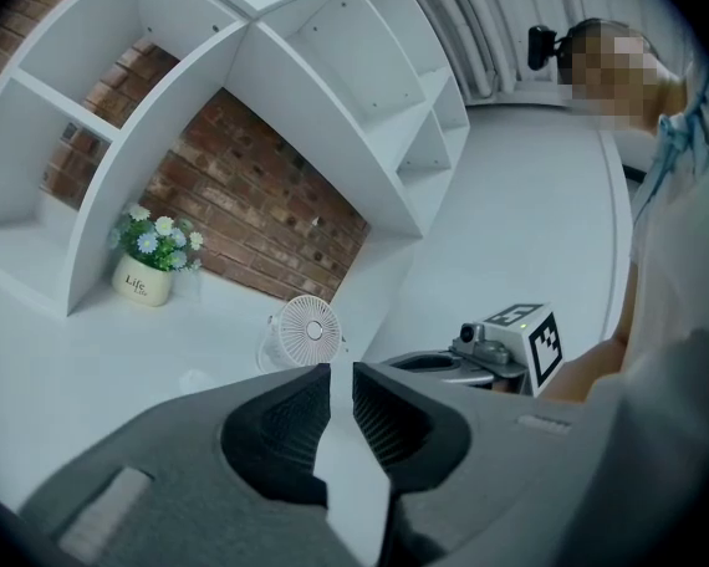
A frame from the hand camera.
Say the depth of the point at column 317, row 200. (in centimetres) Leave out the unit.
63.2

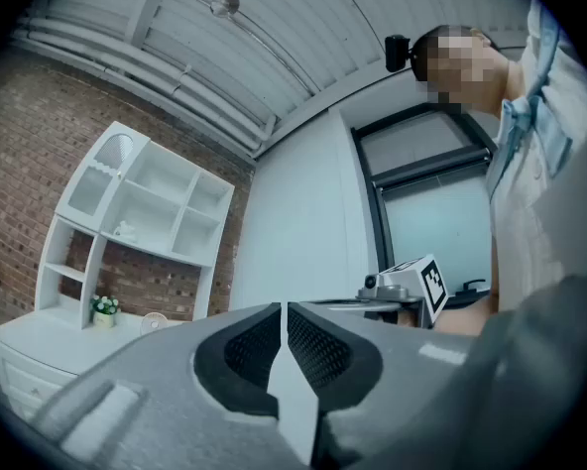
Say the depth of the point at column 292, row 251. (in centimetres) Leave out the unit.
95.3

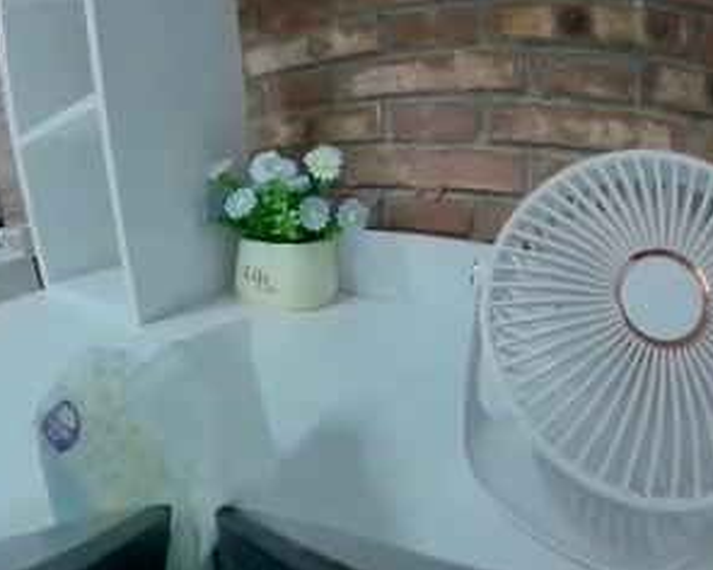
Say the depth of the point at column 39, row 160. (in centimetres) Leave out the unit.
40.8

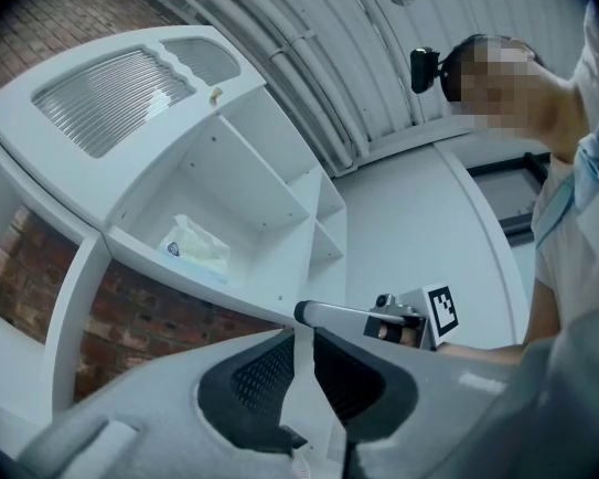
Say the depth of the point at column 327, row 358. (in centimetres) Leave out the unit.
8.7

